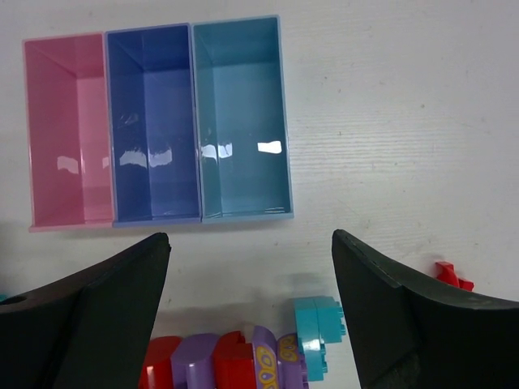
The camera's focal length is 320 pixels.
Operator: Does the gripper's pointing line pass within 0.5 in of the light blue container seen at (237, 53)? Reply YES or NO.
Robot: NO
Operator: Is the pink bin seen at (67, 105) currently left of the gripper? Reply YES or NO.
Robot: YES
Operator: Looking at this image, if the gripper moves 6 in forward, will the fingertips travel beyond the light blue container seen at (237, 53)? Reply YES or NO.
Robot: NO
